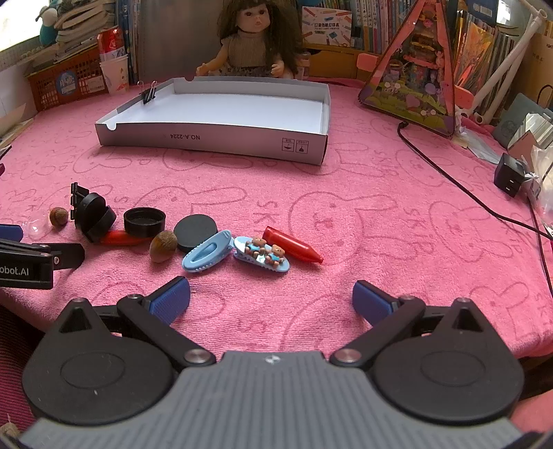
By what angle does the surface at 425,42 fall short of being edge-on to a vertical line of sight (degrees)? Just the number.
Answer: 12
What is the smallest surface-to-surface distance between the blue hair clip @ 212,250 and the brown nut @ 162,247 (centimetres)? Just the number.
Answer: 1
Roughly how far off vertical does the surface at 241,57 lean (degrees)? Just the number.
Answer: 3
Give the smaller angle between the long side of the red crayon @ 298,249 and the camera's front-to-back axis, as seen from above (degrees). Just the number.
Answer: 63
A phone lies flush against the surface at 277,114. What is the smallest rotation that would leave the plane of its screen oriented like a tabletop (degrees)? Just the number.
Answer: 0
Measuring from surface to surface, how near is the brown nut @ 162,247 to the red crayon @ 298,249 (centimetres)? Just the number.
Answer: 6
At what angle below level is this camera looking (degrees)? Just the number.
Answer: 46
